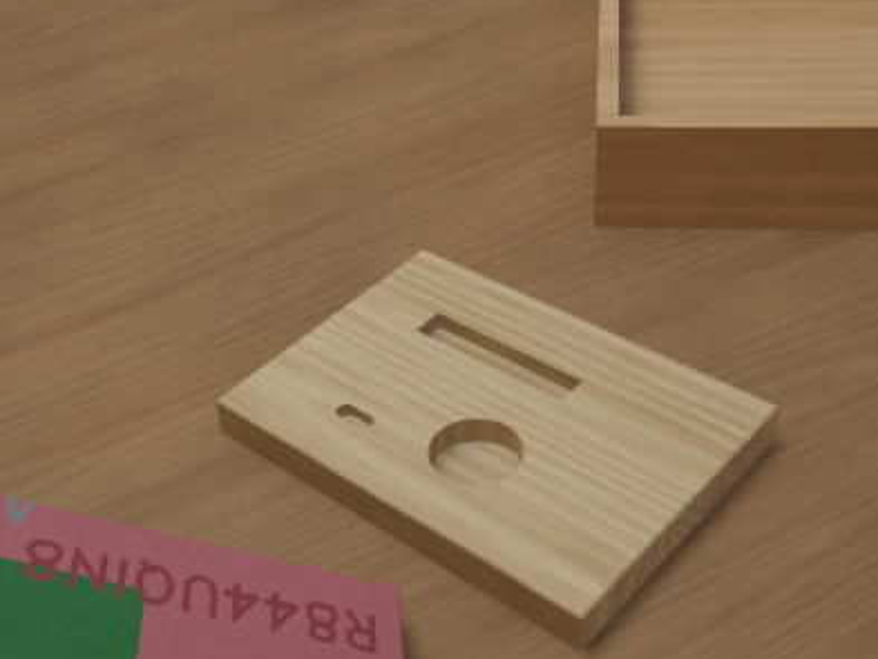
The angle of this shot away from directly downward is 51°.
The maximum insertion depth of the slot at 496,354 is 0.4 cm.
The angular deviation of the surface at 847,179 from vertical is 0°.
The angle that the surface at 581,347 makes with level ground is 0°.
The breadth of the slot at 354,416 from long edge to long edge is 0.4 cm.
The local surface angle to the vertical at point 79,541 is 64°.
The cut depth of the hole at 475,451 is 0.7 cm.
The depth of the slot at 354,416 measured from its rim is 0.3 cm.
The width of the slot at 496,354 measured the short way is 0.8 cm.
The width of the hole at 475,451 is 2.0 cm.
